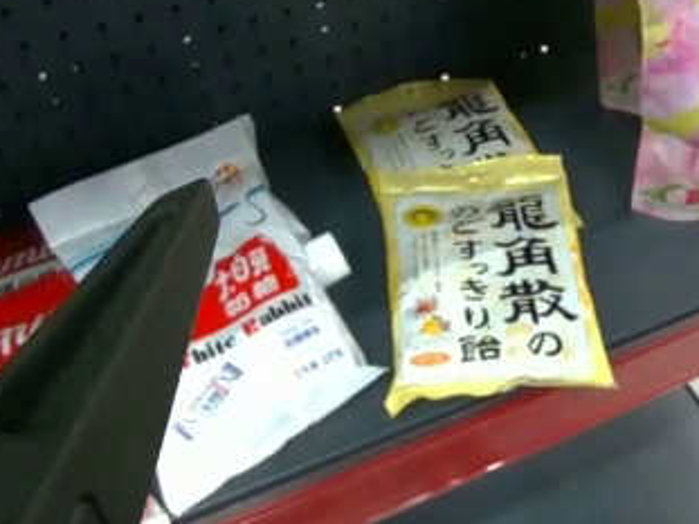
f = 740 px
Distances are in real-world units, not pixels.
**Measure the straight-line distance from point (336, 340) to point (66, 212). Answer in a sentence.**
The distance is about 18.9 cm.

**the depth at point (66, 212)? Tell me briefly.**
48.3 cm or so.

**What's the camera's distance to point (502, 221)? Tell me briefly.**
48.6 cm, roughly.

**I need to know if point (311, 475) is closer than 17 cm to the camera. Write 1 for yes and 0 for no.**
0

**What's the depth of point (167, 37) in this frame? Tell me briefly.**
53.4 cm from the camera.

**What distance is there between point (311, 475) and point (284, 489)? Answer in a sentence.**
They're about 1.6 cm apart.

**Guess how far point (39, 500) is from the lens. Answer in a sentence.**
Point (39, 500) sits about 7.5 cm away.

**Could you work out the distance between point (502, 221) and point (167, 37)? Tell me briefly.**
Best guess: 26.8 cm.

